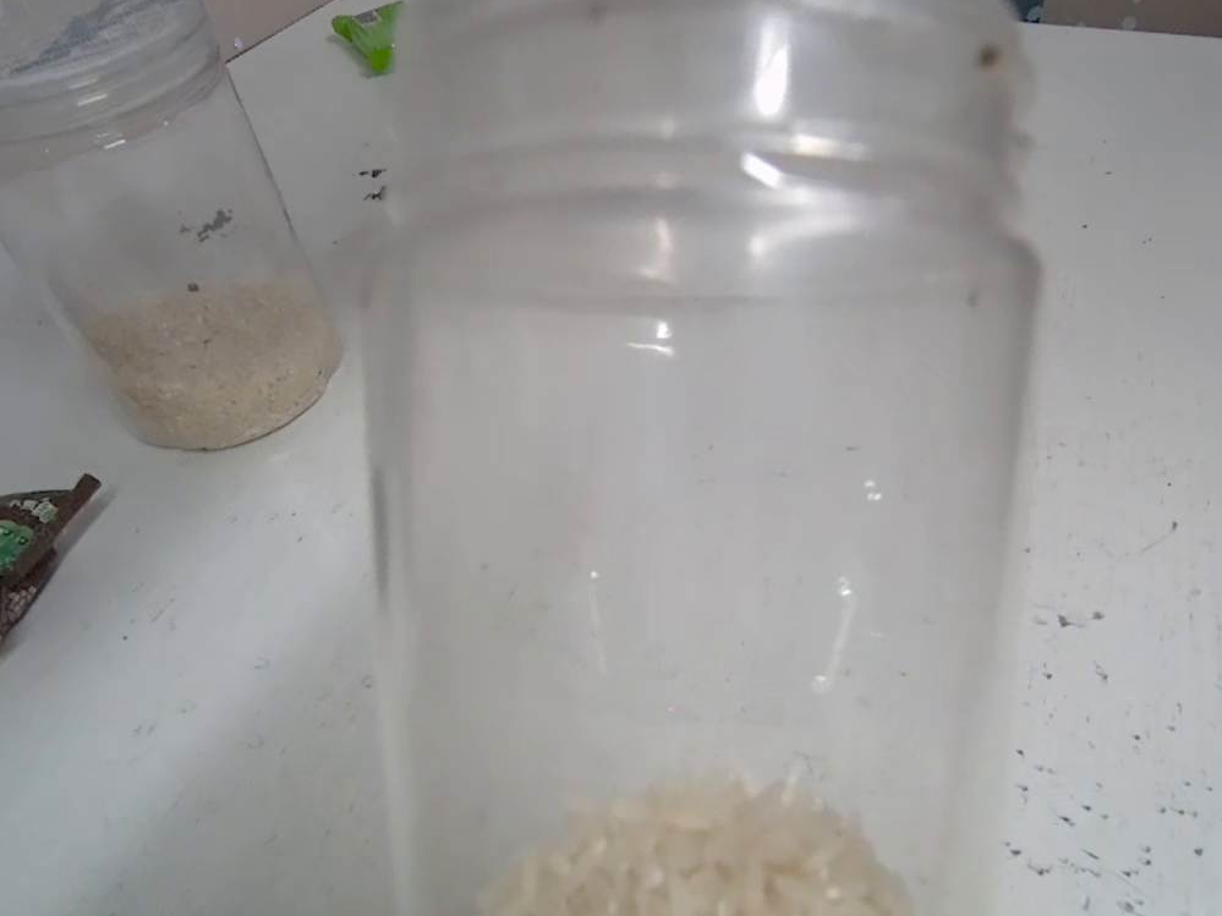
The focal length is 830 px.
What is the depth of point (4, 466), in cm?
30.2
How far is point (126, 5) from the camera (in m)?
0.239
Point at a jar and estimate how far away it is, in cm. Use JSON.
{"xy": [77, 108], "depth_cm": 21.9}
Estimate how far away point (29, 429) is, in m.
0.315
